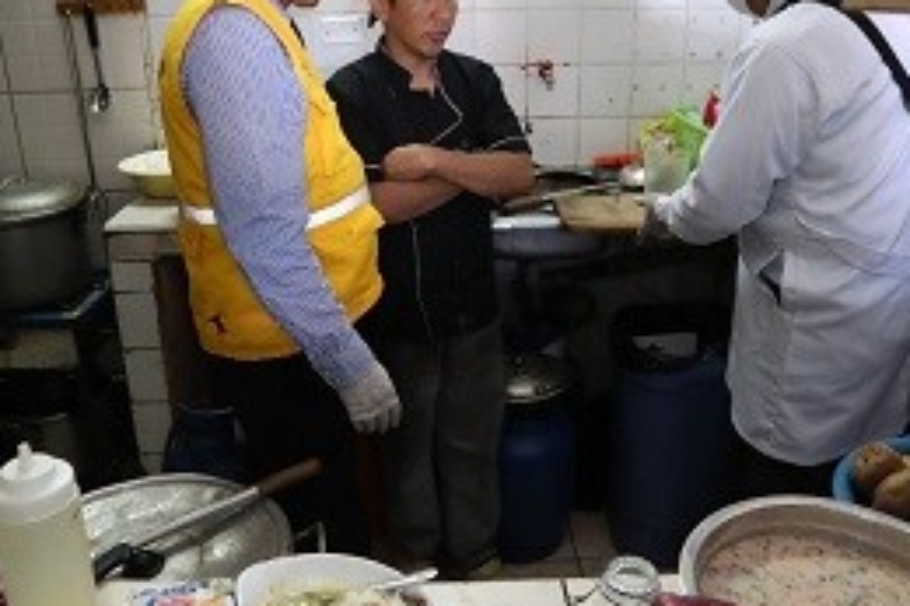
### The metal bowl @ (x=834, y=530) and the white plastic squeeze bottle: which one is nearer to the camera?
the white plastic squeeze bottle

